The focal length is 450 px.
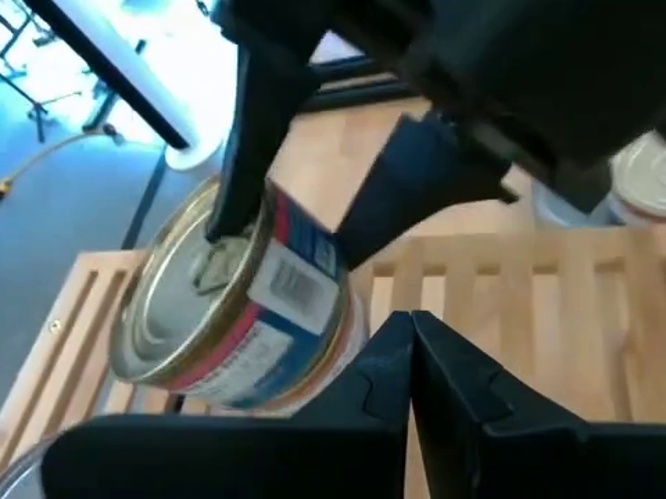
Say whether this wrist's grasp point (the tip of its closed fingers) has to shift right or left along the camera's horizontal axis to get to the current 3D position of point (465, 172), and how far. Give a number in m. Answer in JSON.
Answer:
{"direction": "right", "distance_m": 0.026}

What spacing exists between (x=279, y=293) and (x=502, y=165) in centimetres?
8.7

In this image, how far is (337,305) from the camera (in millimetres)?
163

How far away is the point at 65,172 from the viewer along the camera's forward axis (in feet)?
7.841

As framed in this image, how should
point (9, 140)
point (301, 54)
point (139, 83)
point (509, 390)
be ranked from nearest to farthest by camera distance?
point (509, 390)
point (301, 54)
point (139, 83)
point (9, 140)

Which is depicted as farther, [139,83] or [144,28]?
[144,28]

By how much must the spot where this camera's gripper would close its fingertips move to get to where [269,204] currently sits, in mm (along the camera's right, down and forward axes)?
(-39, -35, 40)

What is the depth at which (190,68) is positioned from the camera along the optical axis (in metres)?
2.481

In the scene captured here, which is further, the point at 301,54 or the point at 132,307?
the point at 132,307

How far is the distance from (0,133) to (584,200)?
352.0cm

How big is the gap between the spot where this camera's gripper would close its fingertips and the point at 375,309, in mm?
129

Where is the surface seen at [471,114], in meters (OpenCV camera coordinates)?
(0.047, -0.046, 0.148)

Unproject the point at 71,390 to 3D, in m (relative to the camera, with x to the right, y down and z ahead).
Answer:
(-0.166, 0.090, 0.297)

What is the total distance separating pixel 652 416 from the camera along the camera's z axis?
0.162m

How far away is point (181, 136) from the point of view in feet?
6.848

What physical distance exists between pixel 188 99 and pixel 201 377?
2435mm

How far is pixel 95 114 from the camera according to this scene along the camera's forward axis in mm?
2564

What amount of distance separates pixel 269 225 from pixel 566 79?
93 mm

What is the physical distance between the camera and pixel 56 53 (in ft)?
10.439

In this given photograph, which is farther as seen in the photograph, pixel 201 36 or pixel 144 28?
pixel 144 28

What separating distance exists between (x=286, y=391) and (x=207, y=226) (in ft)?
0.214

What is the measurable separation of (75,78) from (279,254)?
131.27 inches

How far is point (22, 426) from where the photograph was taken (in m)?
0.296

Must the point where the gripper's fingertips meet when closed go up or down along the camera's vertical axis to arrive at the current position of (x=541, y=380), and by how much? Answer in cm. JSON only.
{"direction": "down", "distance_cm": 3.6}

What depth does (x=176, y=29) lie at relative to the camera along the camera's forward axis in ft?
9.072

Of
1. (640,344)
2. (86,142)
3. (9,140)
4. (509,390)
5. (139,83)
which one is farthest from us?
(9,140)

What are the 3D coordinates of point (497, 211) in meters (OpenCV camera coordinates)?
(0.157, -0.036, 0.418)
